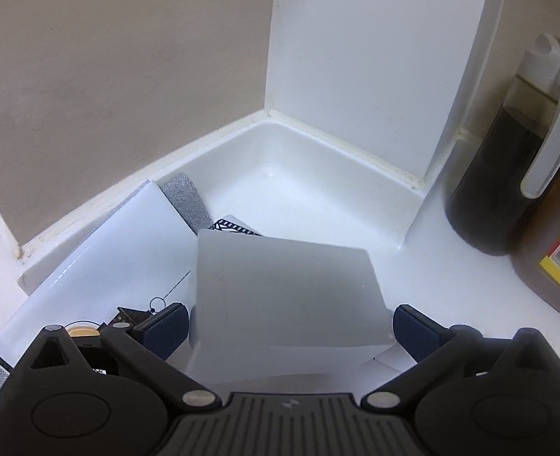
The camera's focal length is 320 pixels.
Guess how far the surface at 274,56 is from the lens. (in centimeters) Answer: Approximately 22.0 centimeters.
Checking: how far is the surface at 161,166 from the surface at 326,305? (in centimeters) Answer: Approximately 14.1 centimeters.
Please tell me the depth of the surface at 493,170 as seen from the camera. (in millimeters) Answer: Approximately 206 millimeters.
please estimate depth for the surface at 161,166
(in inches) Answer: Approximately 7.8 inches.
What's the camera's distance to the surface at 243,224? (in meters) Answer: Approximately 0.232 meters.
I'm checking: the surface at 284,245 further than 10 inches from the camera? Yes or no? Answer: No.
